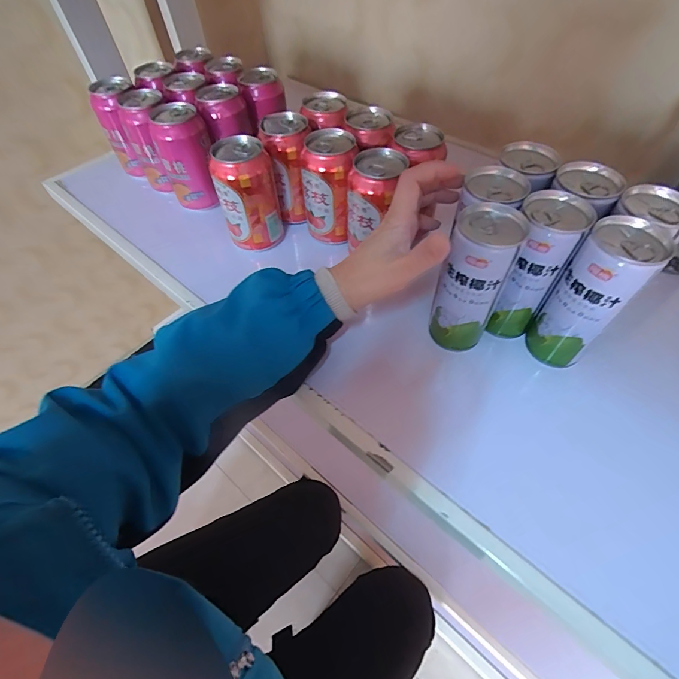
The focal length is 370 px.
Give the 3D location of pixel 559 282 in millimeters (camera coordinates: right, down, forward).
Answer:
(181, -47, 306)

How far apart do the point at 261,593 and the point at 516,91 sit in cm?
81.0

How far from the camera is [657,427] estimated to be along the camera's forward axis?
1.686 ft

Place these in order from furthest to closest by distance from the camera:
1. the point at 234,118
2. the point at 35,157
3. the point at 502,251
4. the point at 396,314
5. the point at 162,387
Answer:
the point at 35,157 > the point at 234,118 > the point at 396,314 > the point at 162,387 > the point at 502,251

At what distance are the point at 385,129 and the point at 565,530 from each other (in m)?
0.60

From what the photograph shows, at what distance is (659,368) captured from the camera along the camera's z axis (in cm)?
52.1

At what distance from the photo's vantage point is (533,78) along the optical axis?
51.5cm

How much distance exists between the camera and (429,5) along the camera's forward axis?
0.54 meters

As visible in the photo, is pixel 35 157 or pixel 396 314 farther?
pixel 35 157

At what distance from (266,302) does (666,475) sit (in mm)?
566

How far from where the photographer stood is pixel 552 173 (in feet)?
1.03

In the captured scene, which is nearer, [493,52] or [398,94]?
[493,52]

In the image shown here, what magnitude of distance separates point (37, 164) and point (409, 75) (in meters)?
0.73

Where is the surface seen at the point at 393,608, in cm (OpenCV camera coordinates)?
(7.8, 38.6, 53.6)

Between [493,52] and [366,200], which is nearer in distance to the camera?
[366,200]

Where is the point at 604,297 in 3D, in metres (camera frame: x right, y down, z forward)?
(0.196, -0.031, 0.276)

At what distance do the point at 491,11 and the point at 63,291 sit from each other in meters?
1.04

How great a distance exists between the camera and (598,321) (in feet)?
0.97

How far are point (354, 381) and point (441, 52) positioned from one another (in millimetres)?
525

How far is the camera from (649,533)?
1.571ft

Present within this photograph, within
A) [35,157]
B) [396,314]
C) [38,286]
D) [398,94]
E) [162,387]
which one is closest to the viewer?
[162,387]

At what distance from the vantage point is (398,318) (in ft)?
1.30

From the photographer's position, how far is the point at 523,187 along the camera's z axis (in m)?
0.30
